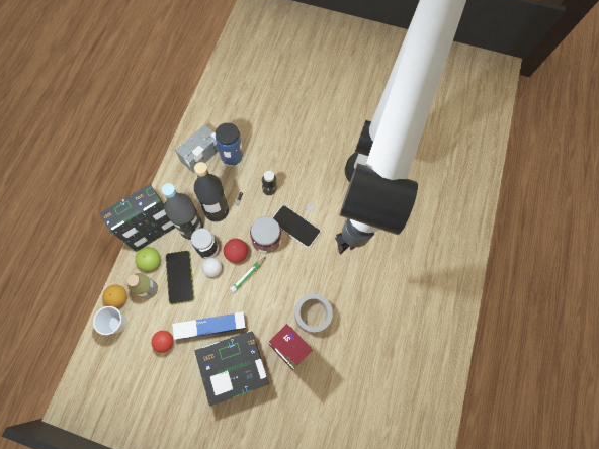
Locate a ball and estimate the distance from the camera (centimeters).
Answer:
(211,267), 116.1 centimeters

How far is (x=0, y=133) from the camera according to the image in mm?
2088

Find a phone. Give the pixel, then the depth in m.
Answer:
(179, 277), 1.193 m

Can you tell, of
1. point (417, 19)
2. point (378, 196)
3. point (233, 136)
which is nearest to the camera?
point (378, 196)

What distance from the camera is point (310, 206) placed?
4.239 feet

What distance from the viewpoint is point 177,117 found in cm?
217.8

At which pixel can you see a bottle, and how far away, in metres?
(181, 211), 1.046 metres

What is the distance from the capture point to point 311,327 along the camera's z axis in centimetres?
113.5

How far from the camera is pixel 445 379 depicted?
1163mm

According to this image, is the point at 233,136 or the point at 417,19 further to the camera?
the point at 233,136

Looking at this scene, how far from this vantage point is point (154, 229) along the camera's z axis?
45.75 inches

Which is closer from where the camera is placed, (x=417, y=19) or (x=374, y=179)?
(x=374, y=179)

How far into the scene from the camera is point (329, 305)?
1156mm

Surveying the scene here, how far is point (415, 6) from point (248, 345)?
1.234m

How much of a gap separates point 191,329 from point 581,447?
1.721m

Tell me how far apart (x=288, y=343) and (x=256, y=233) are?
31.8 centimetres

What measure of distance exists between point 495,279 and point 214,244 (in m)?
1.447

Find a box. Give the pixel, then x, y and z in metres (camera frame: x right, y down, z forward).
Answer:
(231, 367), at (-0.176, 0.369, 1.065)

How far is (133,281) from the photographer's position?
3.446 feet

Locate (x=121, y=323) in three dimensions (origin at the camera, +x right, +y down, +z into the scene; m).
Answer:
(-0.475, 0.264, 1.085)

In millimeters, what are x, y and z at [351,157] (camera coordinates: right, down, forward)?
(163, -211, 1318)
